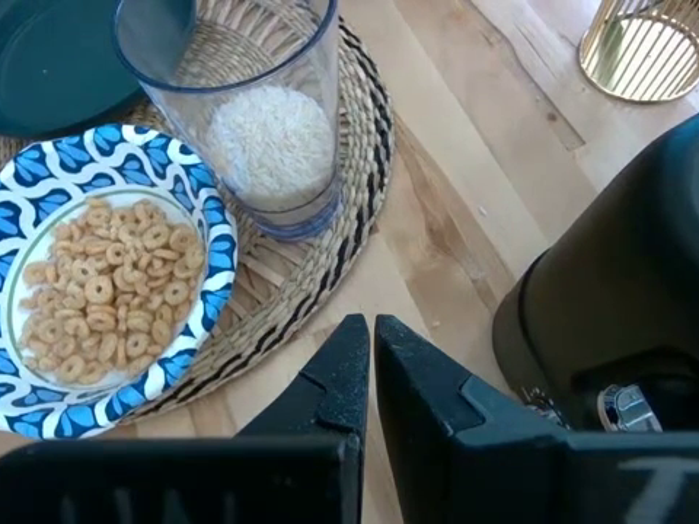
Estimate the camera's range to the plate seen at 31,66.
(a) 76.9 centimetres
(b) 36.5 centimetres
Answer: b
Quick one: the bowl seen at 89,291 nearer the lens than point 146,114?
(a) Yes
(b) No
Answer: a
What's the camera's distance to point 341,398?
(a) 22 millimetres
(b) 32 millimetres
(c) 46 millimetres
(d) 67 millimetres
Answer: d
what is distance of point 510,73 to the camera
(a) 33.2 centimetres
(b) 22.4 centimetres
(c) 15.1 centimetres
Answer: a
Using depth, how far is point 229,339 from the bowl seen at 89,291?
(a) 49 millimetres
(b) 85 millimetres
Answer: b
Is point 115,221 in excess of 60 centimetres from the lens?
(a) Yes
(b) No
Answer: b
